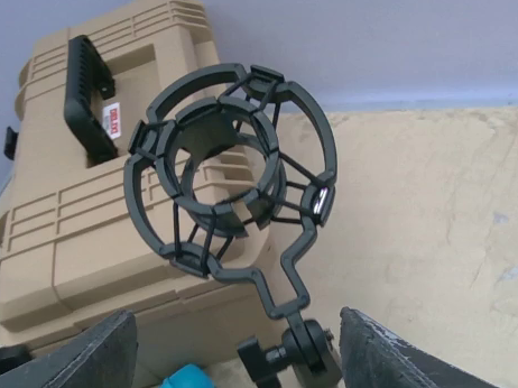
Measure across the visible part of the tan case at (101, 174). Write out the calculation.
True size: about 43.8 cm
Opposite edges: (68, 28), (149, 384)
Size in the image = sqrt((149 - 68)^2 + (384 - 28)^2) = 365 px
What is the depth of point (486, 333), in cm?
46.9
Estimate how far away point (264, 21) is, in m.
0.649
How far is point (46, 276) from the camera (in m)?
0.378
